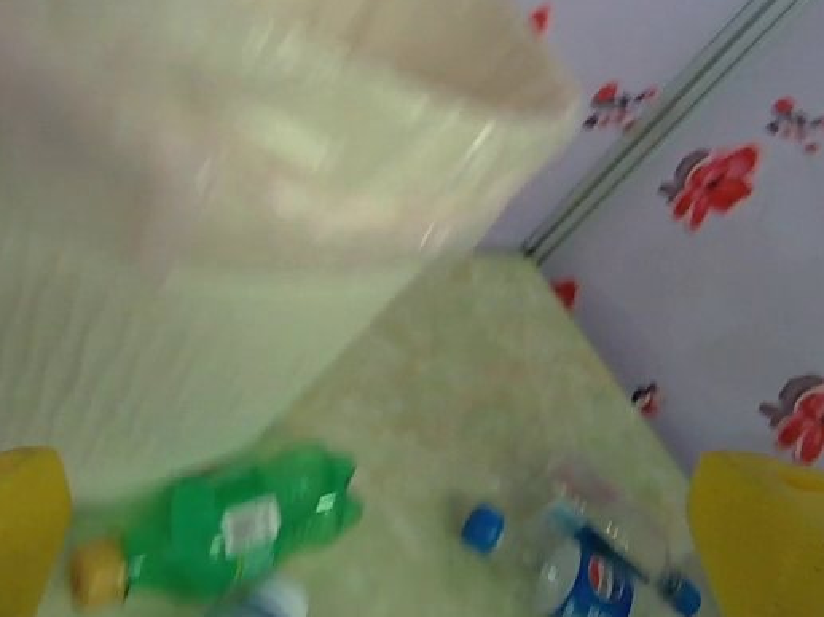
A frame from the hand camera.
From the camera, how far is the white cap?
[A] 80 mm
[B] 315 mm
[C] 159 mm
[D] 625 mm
B
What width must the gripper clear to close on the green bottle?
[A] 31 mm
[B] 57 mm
B
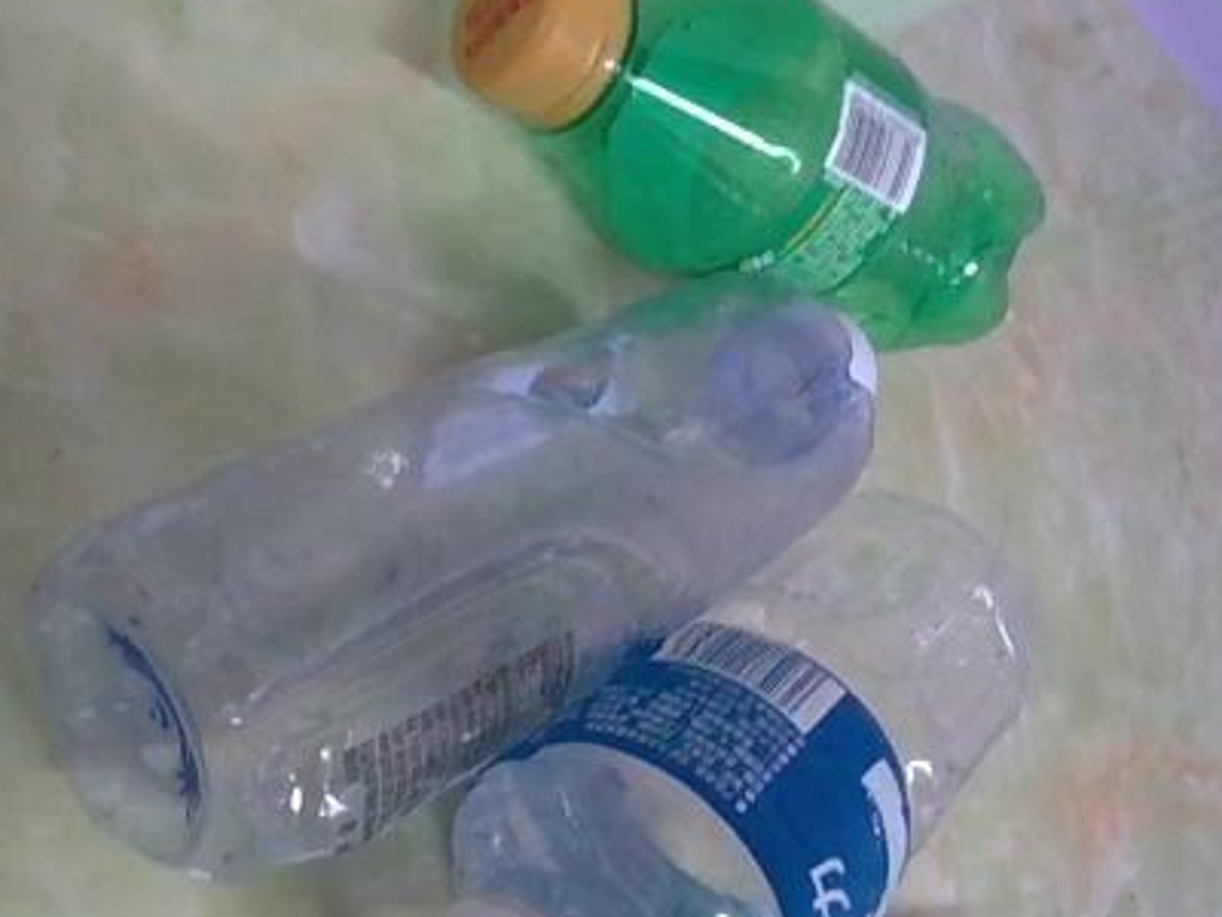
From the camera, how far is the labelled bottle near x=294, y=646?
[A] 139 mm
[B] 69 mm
A
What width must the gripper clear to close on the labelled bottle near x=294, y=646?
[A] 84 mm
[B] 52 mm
B
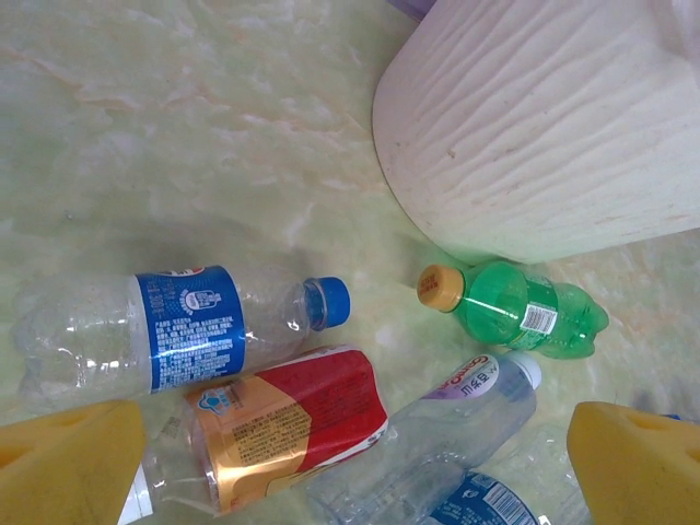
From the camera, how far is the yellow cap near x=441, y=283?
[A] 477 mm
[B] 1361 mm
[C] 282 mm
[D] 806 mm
C
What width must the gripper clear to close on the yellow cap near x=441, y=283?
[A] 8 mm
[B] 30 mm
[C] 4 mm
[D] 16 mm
B
